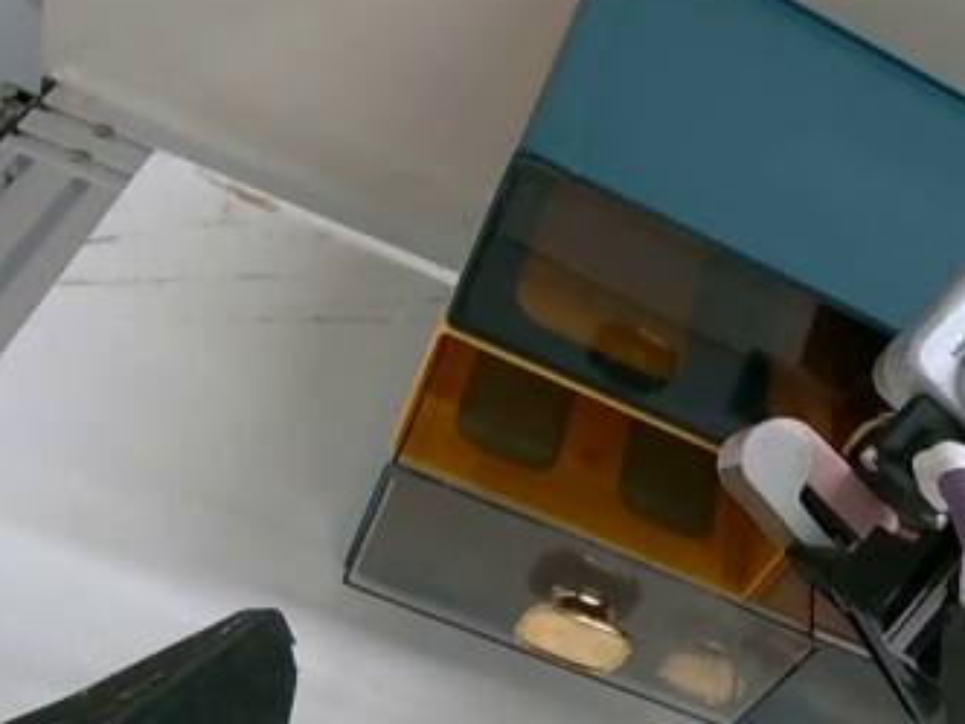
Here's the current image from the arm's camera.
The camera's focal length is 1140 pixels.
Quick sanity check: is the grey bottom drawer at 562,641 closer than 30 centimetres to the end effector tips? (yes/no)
Yes
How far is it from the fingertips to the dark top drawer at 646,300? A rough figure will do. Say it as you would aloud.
Twenty-five centimetres
